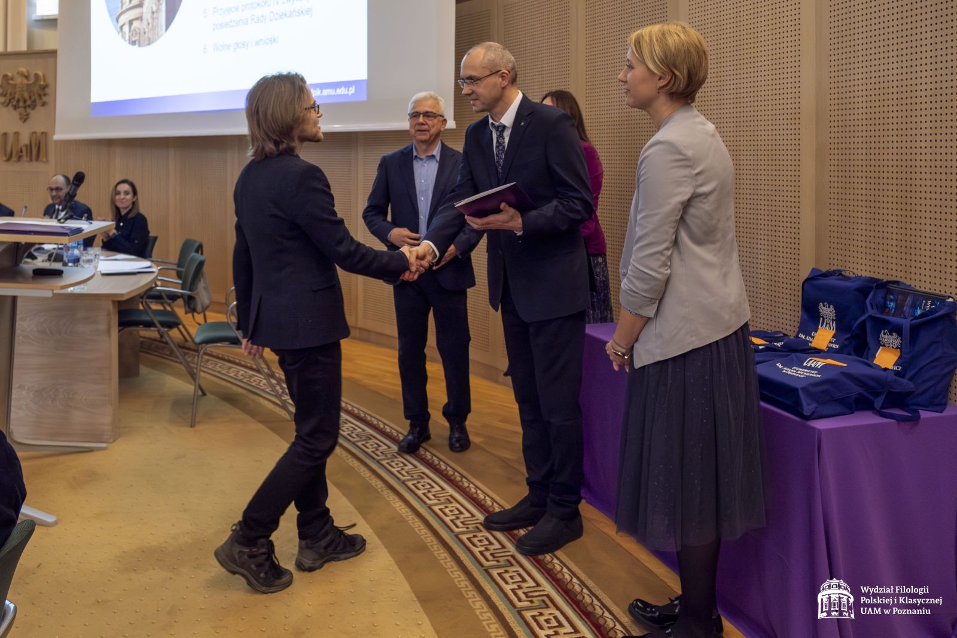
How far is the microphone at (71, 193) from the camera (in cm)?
453.1
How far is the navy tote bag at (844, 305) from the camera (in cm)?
282.4
